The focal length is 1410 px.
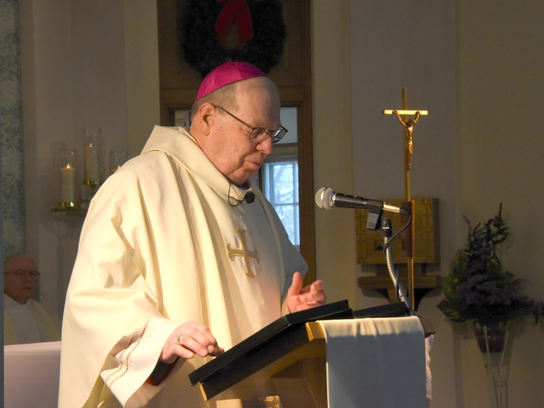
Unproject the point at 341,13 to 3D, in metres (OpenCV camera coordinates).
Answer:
(0.60, -1.66, 12.28)

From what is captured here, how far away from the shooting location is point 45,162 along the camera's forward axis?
11.5 meters

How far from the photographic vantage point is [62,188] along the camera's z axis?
37.5 ft

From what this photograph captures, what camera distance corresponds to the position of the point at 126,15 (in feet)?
41.0

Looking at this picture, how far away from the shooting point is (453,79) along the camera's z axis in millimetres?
11490

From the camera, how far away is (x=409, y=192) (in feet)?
32.1

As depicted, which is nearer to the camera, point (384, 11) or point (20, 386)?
point (20, 386)

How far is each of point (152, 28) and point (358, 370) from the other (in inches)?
363

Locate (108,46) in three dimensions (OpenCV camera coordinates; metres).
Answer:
(-1.44, -1.39, 12.42)

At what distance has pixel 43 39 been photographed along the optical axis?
38.3ft

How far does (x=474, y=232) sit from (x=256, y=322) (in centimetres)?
576

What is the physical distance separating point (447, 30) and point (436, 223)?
161 centimetres

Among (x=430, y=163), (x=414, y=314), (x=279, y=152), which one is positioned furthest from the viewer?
(x=279, y=152)

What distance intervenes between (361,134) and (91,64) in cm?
257

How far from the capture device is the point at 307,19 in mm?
12589

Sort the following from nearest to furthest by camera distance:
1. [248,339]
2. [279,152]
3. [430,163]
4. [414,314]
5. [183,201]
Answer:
[248,339] < [414,314] < [183,201] < [430,163] < [279,152]

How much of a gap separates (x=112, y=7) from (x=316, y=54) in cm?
186

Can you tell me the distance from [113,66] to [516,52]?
3.52m

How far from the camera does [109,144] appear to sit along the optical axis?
12324 millimetres

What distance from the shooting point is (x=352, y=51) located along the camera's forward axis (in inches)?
462

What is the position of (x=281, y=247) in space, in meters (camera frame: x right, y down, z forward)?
(0.04, 0.19, 6.20)

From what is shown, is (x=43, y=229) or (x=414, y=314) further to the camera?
(x=43, y=229)
